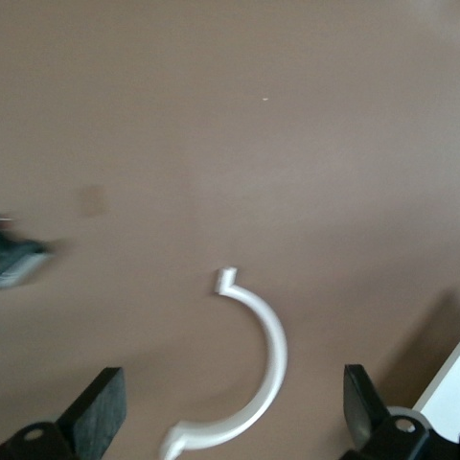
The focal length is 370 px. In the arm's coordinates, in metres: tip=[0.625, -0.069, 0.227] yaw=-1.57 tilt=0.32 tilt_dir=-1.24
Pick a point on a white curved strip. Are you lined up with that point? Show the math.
White curved strip: at (187, 435)
Spot straight below the gripper: (183, 297)
Gap right in the picture ≈ 0.000 m
Gap up in the picture ≈ -0.138 m
Picture right, in the arm's axes = (cos(yaw), sin(yaw)) = (cos(-1.57), sin(-1.57)) = (0.001, -1.000)
Picture up, in the arm's axes = (-sin(yaw), cos(yaw)) = (1.000, 0.001)
Move = gap right * picture right + gap up * picture up = 0.000 * (0.001, -1.000) + (-0.138) * (1.000, 0.001) = (-0.138, 0.000) m
Goal = tip + move = (0.625, -0.069) + (-0.138, 0.000) = (0.487, -0.069) m
Distance to move = sqrt((-0.138)^2 + 0.000^2) = 0.138 m
Lined up (within 0.02 m)? 0.138 >= 0.02, so no
